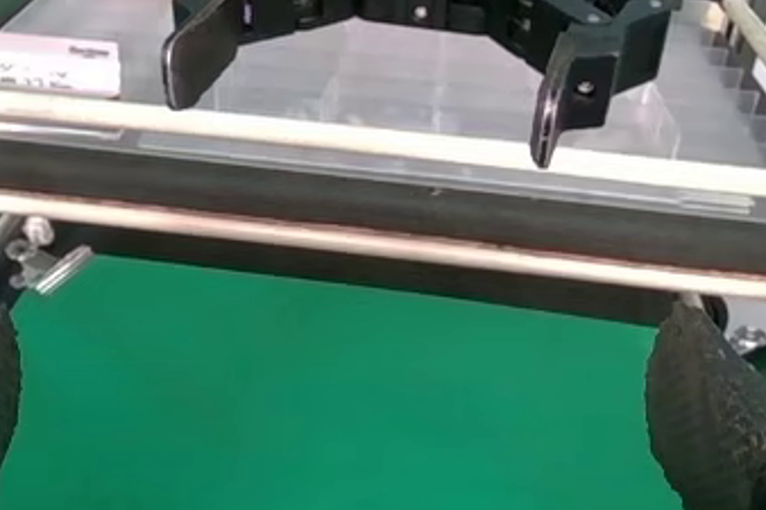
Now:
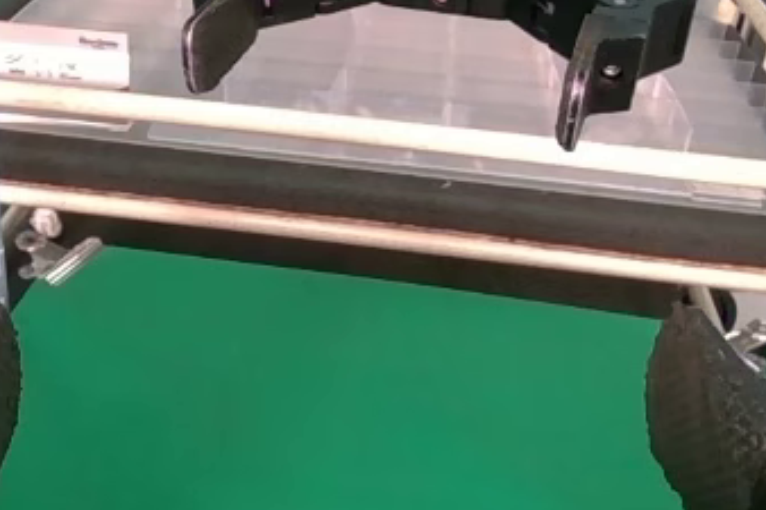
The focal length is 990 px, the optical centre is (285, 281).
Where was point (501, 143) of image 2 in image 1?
[490, 151]
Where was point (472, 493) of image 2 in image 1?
[460, 500]
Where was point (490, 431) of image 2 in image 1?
[479, 439]
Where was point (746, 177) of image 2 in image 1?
[733, 184]
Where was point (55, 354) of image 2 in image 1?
[45, 364]
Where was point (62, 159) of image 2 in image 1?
[52, 168]
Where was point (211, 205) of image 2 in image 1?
[202, 213]
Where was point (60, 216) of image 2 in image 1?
[51, 224]
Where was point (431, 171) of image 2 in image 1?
[421, 178]
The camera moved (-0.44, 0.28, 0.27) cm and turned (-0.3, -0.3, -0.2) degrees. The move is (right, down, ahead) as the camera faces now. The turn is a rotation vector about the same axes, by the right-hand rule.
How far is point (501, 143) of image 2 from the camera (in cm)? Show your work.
Same point in image 1: (490, 151)
Lens distortion: small
Without the rotation = (490, 151) rotated by (0.3, 0.3, 0.2) degrees = (496, 146)
Disparity in x = 496 - 501 = -5 px, too small to triangulate
Depth ≈ 92.4 cm
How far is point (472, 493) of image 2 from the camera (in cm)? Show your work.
Same point in image 1: (460, 500)
Lens distortion: small
Without the rotation = (460, 500) rotated by (0.3, 0.3, 0.2) degrees = (464, 495)
Disparity in x = 464 - 472 = -8 px, too small to triangulate
Depth ≈ 63.4 cm
